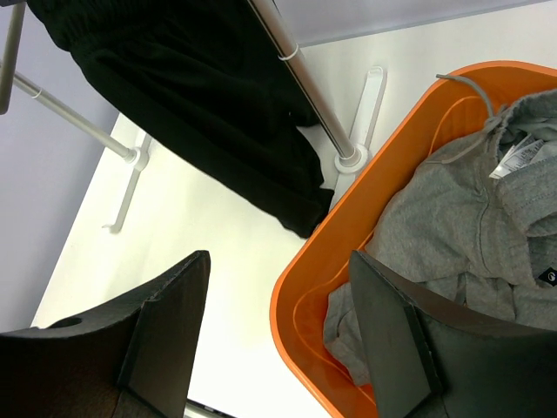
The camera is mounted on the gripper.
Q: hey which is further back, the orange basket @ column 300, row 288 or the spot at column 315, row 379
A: The orange basket @ column 300, row 288 is further away.
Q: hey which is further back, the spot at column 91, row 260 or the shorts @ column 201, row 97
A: The spot at column 91, row 260 is further away.
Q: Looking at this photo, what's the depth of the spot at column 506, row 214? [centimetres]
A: That's 34.2 cm.
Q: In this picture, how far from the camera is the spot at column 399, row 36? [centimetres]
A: Close to 62.8 cm.
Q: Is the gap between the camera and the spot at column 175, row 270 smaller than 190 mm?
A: yes
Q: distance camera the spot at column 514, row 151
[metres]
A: Its depth is about 0.328 m.
